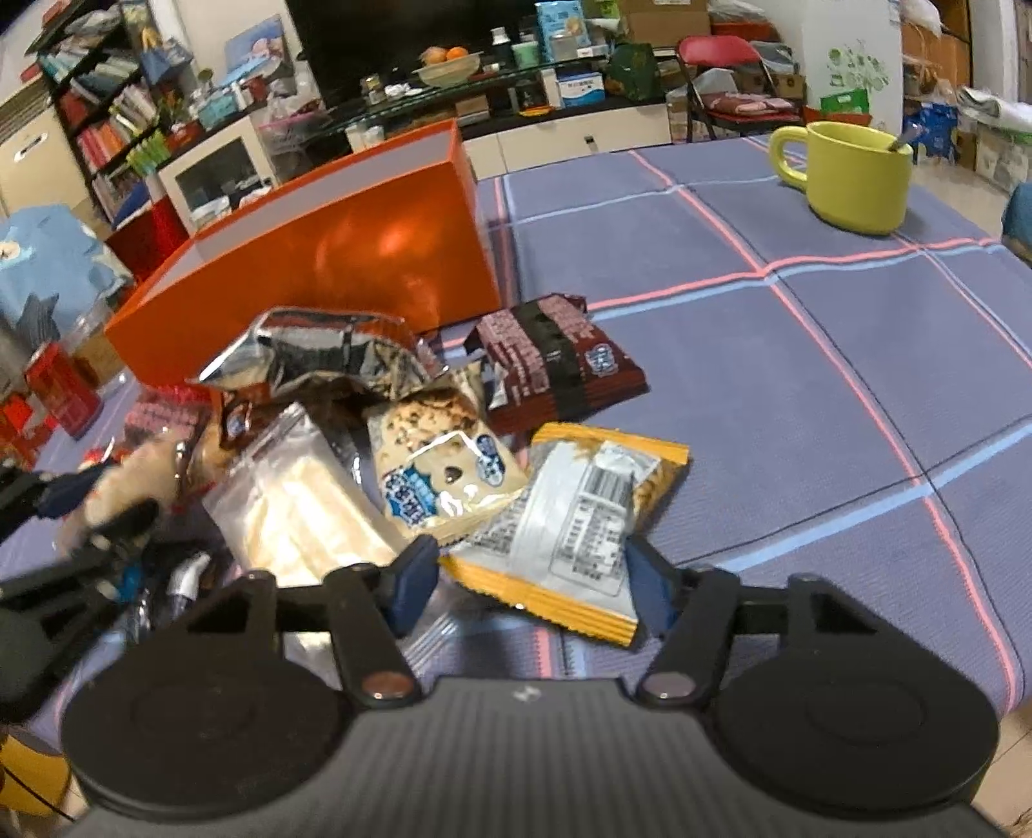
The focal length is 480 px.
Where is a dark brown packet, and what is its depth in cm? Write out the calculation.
Location: (554, 360)
Endpoints: (484, 383), (615, 341)
Size in the image = sqrt((615 - 484)^2 + (383 - 341)^2) = 138 px
True size: about 6.3 cm
Distance = focal length * true size / size in the image = 480 * 6.3 / 138 = 21.9 cm
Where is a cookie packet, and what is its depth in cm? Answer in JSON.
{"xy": [438, 470], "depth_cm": 19.6}
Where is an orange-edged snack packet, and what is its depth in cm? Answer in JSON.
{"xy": [574, 521], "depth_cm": 13.7}
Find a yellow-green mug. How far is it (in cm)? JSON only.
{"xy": [851, 173], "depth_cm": 25.5}
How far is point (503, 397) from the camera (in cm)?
20.6
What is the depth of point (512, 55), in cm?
125.9
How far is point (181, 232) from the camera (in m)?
1.444
